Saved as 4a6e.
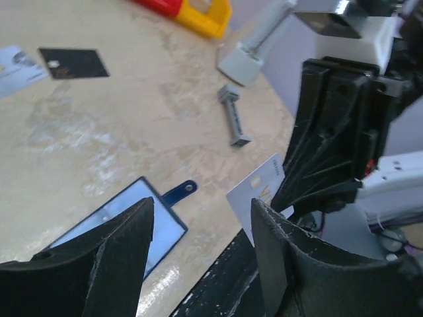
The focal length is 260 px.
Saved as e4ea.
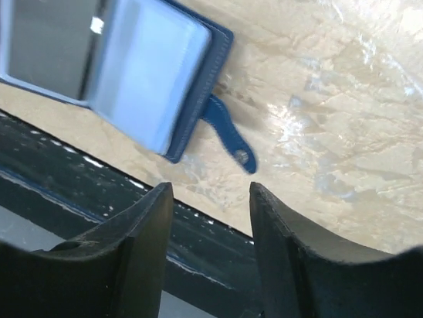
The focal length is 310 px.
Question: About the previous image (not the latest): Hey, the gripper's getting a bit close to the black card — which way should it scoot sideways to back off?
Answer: right

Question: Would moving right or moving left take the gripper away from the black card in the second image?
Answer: right

